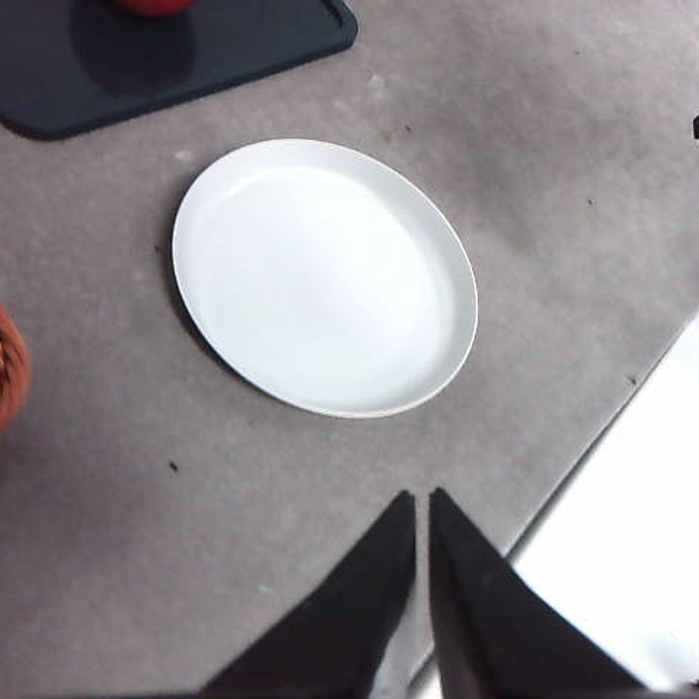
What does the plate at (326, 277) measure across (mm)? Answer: 190 mm
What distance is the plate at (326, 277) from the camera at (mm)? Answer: Maybe 407 mm.
